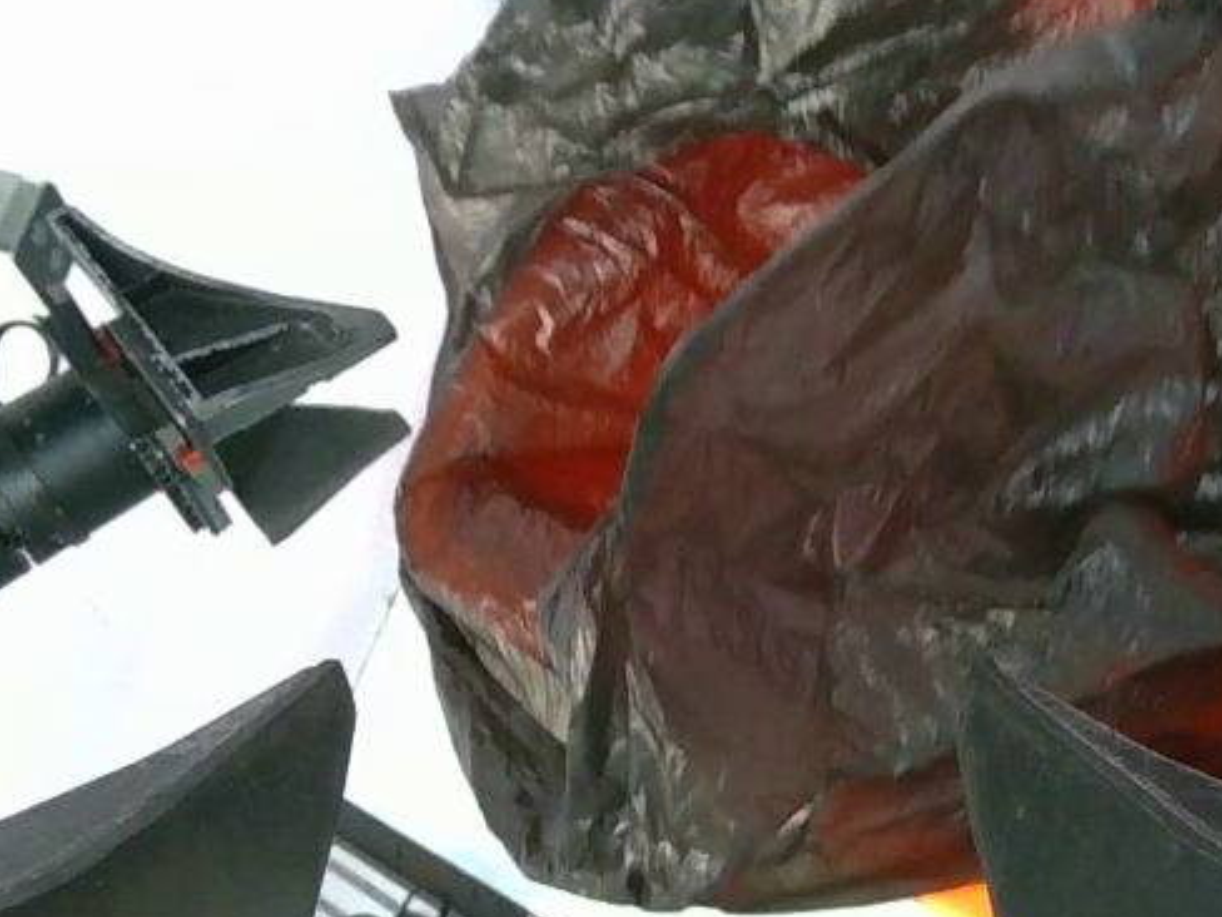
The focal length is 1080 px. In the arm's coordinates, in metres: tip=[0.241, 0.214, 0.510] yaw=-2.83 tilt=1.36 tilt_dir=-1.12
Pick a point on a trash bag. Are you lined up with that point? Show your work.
Trash bag: at (945, 256)
Going straight down, the gripper lands at: (829, 780)
Error right in the picture ≈ 0.041 m
Error up in the picture ≈ 0.080 m
Picture right, in the arm's axes = (cos(yaw), sin(yaw)) = (cos(-2.83), sin(-2.83)) = (-0.952, -0.307)
Picture up, in the arm's axes = (-sin(yaw), cos(yaw)) = (0.307, -0.952)
Move = error right * picture right + error up * picture up = 0.041 * (-0.952, -0.307) + 0.080 * (0.307, -0.952) = (-0.014, -0.089) m
Goal = tip + move = (0.241, 0.214) + (-0.014, -0.089) = (0.227, 0.125) m
Length of the move = sqrt((-0.014)^2 + (-0.089)^2) = 0.090 m
Lined up (within 0.02 m)? 0.090 >= 0.02, so no
